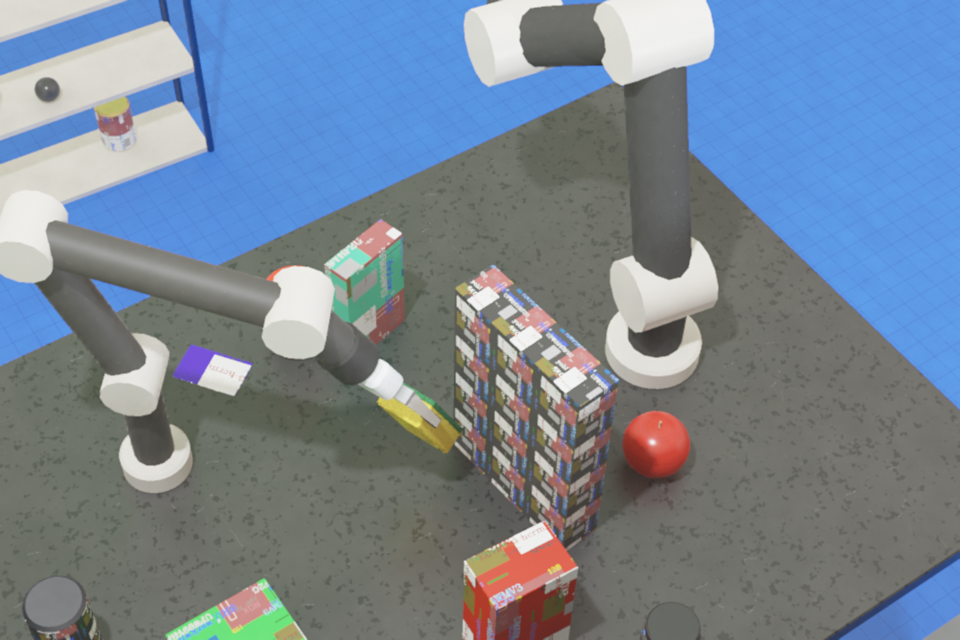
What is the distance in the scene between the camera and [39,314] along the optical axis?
3.078m

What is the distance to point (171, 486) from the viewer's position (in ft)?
6.055

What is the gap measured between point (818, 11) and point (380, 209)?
190.4 centimetres

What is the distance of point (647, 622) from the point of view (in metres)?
1.596

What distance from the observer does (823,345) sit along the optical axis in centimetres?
200.9

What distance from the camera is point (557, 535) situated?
1792 mm

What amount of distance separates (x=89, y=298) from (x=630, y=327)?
0.653 meters

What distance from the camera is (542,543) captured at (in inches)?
63.82

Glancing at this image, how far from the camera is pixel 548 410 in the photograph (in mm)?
1642

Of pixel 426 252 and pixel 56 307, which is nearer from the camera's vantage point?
pixel 56 307

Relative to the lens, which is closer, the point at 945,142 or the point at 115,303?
the point at 115,303

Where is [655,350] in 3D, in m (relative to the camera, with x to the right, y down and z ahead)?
(0.218, 0.038, 1.935)

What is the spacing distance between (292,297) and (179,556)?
42.8 centimetres

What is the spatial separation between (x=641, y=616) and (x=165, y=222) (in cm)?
177.8

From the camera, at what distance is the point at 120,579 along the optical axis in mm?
1777

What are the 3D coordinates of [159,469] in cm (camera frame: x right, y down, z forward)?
(-37.6, 17.5, 183.0)

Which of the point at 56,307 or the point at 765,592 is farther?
the point at 765,592
